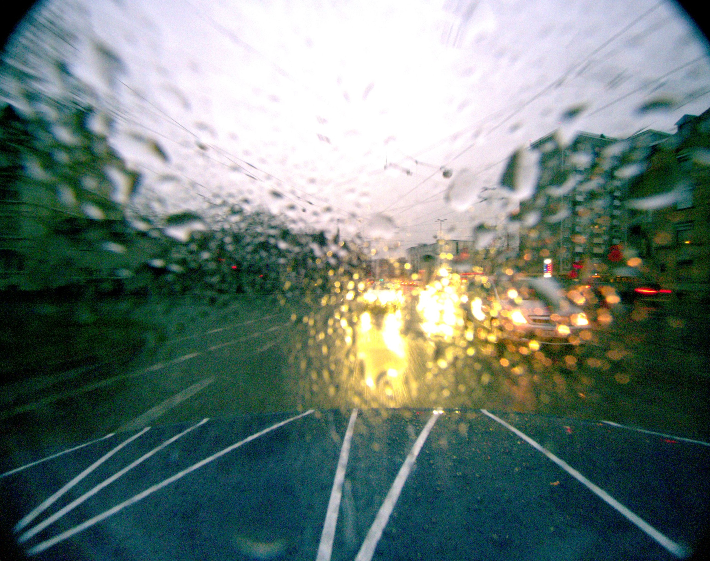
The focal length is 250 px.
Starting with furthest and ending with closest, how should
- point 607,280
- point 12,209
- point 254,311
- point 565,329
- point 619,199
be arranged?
point 619,199
point 607,280
point 12,209
point 254,311
point 565,329

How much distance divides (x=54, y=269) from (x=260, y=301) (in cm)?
2572

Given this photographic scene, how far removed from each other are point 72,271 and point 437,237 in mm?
40908

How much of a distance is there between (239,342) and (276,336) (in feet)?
3.19

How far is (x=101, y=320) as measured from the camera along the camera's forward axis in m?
9.40

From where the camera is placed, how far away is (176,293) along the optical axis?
26438 millimetres

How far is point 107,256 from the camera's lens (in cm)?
2678

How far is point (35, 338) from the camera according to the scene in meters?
6.13

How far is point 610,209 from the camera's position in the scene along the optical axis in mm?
71229

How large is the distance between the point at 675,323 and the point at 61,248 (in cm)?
4658

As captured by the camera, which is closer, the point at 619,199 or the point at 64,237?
the point at 64,237

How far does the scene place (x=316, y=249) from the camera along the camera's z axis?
103 ft

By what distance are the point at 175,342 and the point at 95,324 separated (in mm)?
4151

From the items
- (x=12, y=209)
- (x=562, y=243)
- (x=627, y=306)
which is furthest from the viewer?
(x=562, y=243)

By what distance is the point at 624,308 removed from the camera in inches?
595

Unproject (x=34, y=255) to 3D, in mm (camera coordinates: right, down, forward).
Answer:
(-32956, -2813, 25564)

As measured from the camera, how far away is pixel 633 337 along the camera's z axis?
7210 mm

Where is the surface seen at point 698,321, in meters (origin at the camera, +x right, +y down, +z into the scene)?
(13.94, 1.56, 10.15)

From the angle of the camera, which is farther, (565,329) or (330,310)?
(330,310)

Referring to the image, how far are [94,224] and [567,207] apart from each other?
9526cm

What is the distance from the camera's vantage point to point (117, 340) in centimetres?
645

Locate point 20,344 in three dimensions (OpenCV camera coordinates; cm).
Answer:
(-769, 140, 571)

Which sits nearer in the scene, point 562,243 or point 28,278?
point 28,278
